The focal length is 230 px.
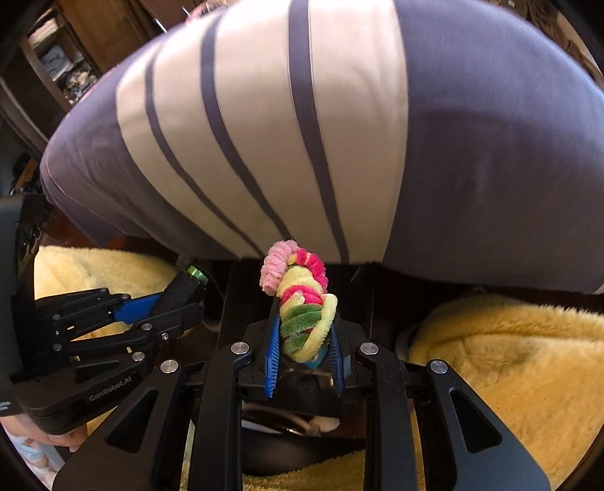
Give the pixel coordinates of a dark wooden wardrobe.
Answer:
(76, 38)

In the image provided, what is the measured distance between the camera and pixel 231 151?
127 millimetres

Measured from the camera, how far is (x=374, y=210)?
15.3cm

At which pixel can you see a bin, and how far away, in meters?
(295, 427), 0.329 meters

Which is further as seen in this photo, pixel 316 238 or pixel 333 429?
pixel 333 429

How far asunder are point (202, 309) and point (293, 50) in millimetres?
168

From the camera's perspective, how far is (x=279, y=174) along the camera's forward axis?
13.9cm

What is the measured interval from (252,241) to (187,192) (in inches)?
3.75

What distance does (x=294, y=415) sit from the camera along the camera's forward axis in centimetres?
34.8

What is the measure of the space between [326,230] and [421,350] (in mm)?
263

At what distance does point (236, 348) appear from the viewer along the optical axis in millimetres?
75

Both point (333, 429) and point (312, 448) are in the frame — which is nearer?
point (312, 448)

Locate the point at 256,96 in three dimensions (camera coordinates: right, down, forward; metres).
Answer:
(-0.022, -0.075, 0.095)

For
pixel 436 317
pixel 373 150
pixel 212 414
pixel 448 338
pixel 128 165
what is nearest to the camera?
pixel 212 414

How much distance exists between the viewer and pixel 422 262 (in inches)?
8.37

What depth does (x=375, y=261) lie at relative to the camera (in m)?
0.246

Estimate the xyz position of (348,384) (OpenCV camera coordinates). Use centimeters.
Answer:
(1.4, 4.1, 6.1)

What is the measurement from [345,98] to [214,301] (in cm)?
48.1

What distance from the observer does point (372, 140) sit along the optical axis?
9.9cm
